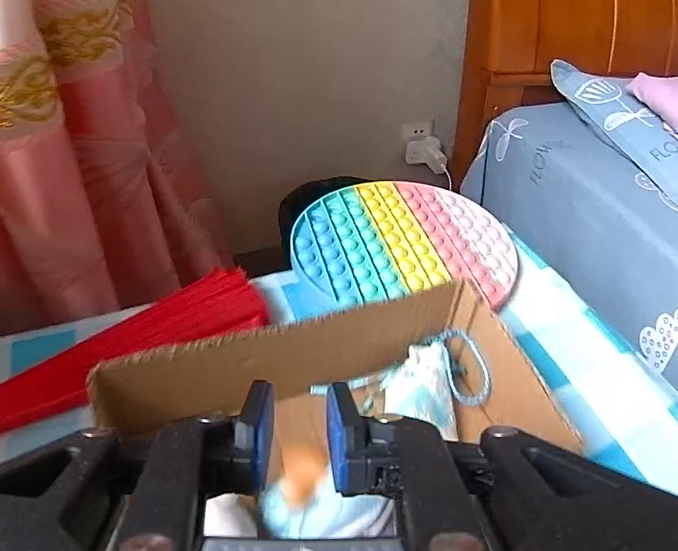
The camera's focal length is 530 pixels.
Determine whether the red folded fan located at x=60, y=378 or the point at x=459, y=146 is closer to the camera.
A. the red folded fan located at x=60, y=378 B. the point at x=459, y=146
A

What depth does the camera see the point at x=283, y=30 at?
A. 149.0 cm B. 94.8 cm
B

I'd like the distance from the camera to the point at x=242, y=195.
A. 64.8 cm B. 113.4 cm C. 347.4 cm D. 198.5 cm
B

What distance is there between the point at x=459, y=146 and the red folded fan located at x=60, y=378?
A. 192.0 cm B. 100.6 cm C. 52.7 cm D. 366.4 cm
B

